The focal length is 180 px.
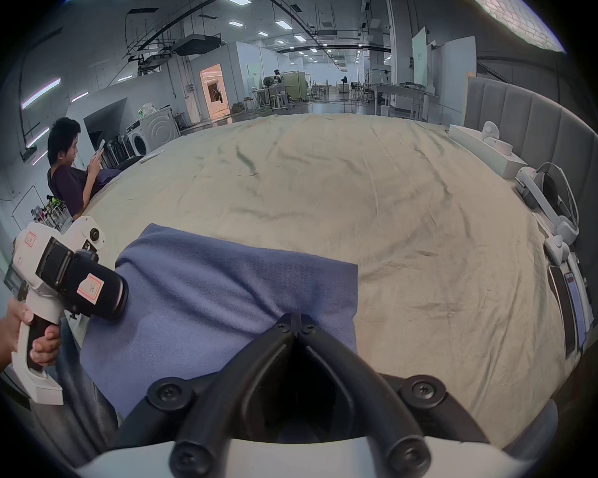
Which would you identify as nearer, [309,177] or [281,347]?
[281,347]

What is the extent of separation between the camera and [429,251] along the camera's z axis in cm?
16.6

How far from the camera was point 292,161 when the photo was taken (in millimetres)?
339

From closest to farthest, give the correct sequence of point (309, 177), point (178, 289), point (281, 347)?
point (281, 347)
point (178, 289)
point (309, 177)

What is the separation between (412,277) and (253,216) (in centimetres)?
19.2

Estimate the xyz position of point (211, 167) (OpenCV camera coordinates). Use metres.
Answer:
(-0.202, -0.165, 0.374)

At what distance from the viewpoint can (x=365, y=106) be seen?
166.20 inches

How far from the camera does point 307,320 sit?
0.094m

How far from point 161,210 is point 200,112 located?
810.0cm

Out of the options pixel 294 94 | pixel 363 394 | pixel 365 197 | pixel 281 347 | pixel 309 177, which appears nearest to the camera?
pixel 363 394

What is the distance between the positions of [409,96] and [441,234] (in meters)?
3.378

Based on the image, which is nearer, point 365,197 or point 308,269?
point 308,269

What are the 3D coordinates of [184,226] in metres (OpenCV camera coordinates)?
(-0.162, -0.018, 0.229)

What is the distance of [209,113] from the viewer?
5.475 metres

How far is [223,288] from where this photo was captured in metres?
0.110

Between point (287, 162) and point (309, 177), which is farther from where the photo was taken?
point (287, 162)

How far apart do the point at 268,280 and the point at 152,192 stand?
424 mm

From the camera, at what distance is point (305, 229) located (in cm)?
20.3

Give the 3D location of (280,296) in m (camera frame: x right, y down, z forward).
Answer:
(-0.011, 0.035, 0.109)

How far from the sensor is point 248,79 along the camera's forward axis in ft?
15.630

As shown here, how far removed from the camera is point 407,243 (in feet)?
0.579

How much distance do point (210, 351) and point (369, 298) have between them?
0.125 m

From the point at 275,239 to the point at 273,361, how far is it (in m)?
0.141
